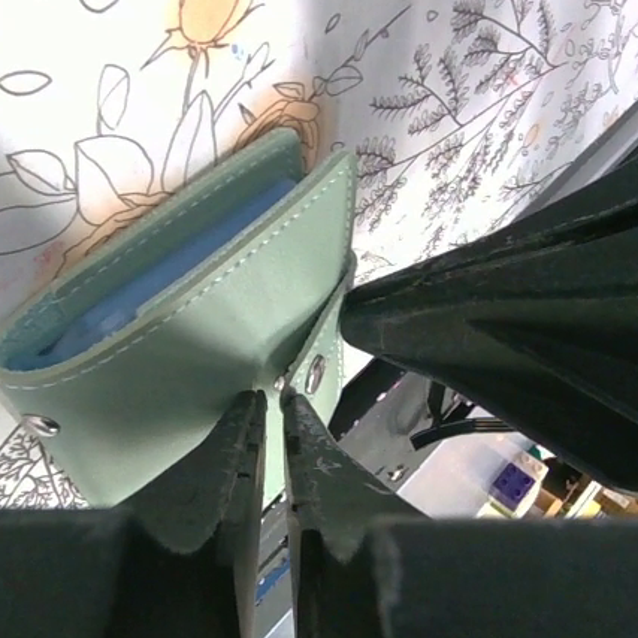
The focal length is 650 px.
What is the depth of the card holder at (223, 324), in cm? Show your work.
Actual span ≈ 7.7 cm
Opposite edges: (48, 451), (350, 234)
Span in the image = √((350 − 48)² + (451 − 234)²) = 372 px
Distance from the camera = focal length × actual span ÷ span in the image = 650 × 7.7 ÷ 372 = 13.5 cm
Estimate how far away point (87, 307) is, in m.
0.11
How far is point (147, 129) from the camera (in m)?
0.11
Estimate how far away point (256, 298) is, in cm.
13.0
